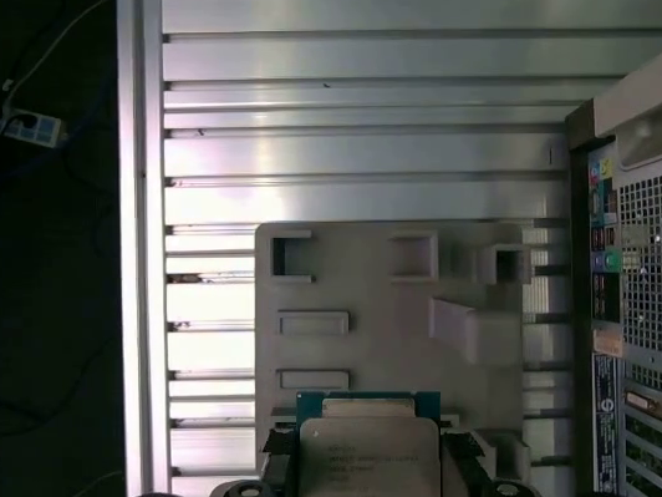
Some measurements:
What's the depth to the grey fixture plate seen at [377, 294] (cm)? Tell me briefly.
Somewhere near 39.7 cm.
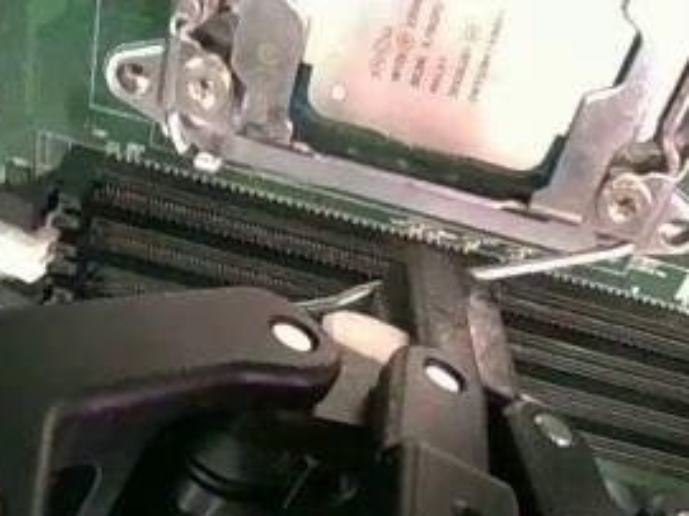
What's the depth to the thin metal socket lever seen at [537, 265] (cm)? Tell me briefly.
Somewhere near 18.0 cm.
